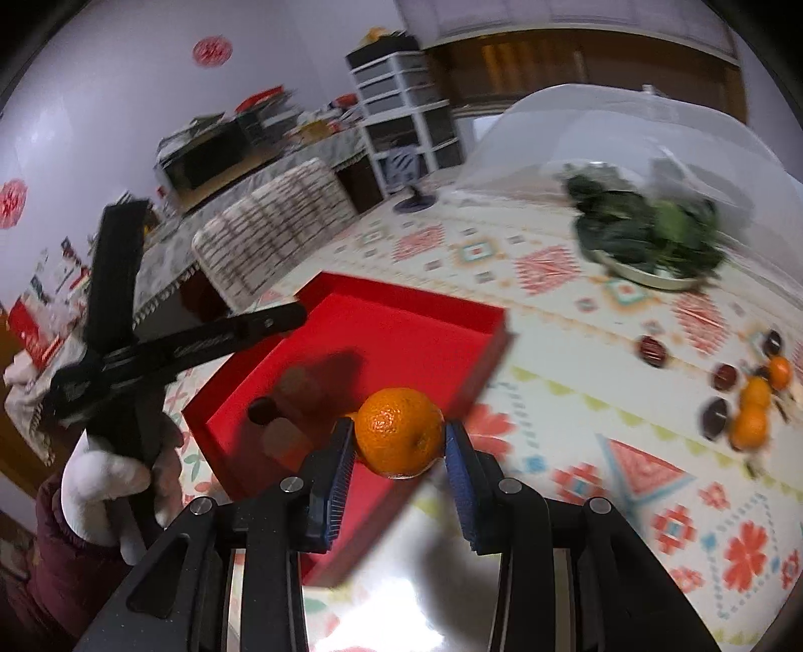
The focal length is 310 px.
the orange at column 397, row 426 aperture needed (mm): 33
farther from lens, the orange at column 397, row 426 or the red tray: red tray
